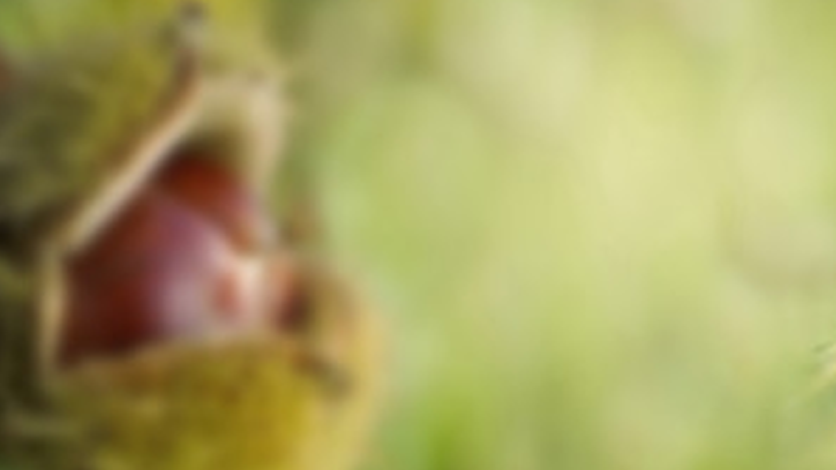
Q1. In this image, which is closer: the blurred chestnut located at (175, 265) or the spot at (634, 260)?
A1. blurred chestnut located at (175, 265)

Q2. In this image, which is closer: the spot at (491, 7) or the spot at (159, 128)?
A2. spot at (159, 128)

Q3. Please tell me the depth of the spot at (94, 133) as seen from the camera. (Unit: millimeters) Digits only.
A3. 302

